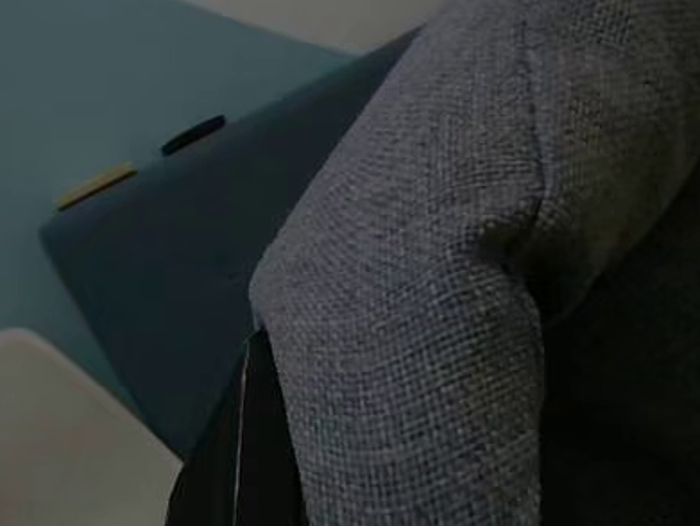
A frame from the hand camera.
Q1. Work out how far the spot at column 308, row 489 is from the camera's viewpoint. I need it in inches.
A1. 2.6 in

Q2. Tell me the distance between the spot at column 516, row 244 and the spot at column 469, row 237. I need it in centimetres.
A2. 0.5 cm

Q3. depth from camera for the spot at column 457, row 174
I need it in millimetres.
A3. 73 mm

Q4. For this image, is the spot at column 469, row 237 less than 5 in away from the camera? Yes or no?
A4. yes

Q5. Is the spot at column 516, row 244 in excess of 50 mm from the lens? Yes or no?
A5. yes

